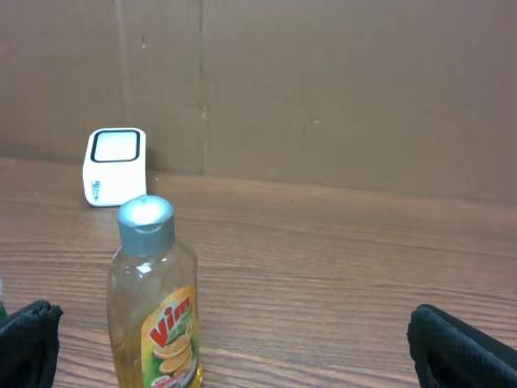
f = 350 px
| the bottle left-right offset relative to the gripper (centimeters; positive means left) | 5.2 |
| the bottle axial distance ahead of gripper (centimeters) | 8.6 |
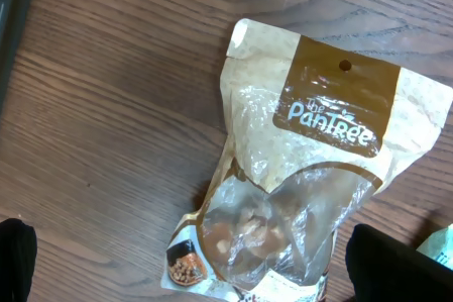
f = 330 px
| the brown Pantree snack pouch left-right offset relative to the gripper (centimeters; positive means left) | -9.6 |
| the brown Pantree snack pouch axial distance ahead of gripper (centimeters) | 12.2 |
